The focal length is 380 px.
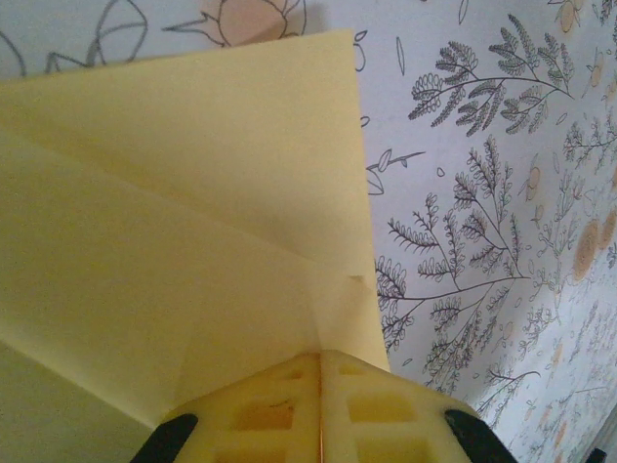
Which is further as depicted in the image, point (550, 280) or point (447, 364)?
point (550, 280)

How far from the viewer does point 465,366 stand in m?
0.151

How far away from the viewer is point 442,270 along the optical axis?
4.85 inches

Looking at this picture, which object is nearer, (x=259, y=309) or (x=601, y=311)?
(x=259, y=309)

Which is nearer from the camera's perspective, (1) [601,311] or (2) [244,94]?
(2) [244,94]

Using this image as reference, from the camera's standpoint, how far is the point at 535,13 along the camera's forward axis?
0.125 metres

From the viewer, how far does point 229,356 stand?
0.076m

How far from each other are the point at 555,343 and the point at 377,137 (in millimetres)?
210

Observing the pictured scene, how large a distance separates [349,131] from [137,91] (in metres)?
0.043

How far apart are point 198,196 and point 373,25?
54 mm

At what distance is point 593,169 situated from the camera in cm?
19.9

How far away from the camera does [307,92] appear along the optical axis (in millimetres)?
73

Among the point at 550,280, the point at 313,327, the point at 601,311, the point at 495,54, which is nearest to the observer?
the point at 313,327

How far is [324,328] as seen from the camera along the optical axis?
0.091 metres

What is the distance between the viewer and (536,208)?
16.1 cm

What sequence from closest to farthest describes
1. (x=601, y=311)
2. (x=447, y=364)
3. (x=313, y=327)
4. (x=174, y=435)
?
1. (x=174, y=435)
2. (x=313, y=327)
3. (x=447, y=364)
4. (x=601, y=311)

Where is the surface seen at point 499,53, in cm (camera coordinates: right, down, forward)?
(5.9, -5.5, 11.6)

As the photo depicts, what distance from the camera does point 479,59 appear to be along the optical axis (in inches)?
4.33

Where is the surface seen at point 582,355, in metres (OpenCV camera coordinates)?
(0.205, 0.093, 0.280)

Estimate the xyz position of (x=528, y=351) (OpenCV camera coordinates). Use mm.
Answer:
(116, 63, 198)

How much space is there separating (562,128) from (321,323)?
0.471ft

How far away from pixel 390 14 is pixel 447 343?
0.108 m

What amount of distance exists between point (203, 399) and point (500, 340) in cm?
14.6
